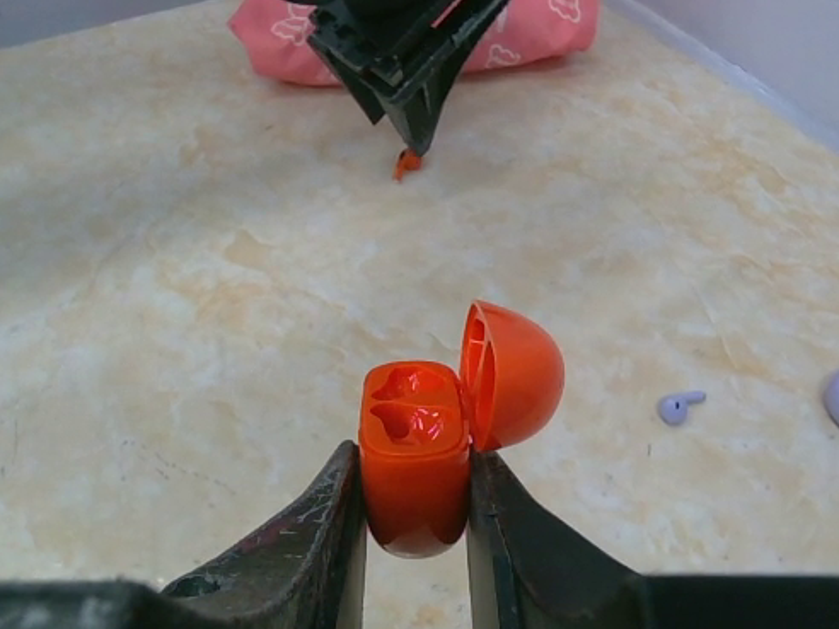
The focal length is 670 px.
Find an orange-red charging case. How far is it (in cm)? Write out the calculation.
Pixel: (427, 413)
Edges: (367, 517), (521, 315)
Size in pixels = √((521 - 367)² + (517 - 315)²) = 254 px
True size ≈ 4.7 cm
Depth = focal length × true size / size in pixels = 670 × 4.7 / 254 = 12.4 cm
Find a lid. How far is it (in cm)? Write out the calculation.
Pixel: (514, 365)
Edges: (511, 312), (511, 444)
Size in pixels = 444 - 312 = 132 px
True size ≈ 2.4 cm
Depth = focal length × true size / size in pixels = 670 × 2.4 / 132 = 12.2 cm
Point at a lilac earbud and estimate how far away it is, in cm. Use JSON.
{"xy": [672, 408], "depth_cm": 37.5}
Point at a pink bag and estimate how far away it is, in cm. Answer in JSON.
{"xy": [551, 16], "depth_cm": 54.4}
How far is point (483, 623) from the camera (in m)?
0.109
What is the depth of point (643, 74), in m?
0.601
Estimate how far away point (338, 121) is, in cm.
52.6
